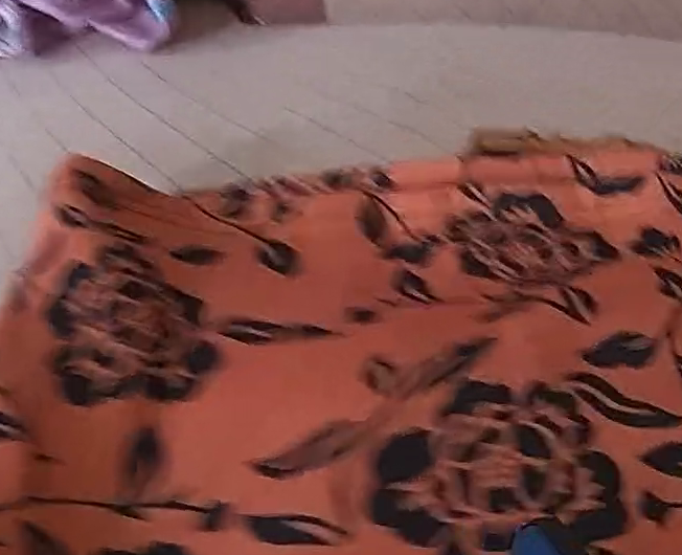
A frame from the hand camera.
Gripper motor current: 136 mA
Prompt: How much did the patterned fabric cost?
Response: The photo can't show what the fabric cost, so I can't tell.

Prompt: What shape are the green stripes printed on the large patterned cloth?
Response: The large cloth has no green stripes; it is printed with dark flowers and leaves.

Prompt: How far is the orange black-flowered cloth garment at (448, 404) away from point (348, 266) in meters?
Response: ~0.092 m.

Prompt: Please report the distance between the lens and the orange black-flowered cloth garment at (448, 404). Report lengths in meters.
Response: ~0.193 m.

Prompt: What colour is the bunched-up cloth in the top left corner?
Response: Light purple

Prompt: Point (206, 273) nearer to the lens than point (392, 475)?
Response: No.

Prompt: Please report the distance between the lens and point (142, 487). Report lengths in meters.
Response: ~0.183 m.

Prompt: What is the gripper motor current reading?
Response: 136 mA

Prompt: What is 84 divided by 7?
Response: 84 divided by 7 is 12.

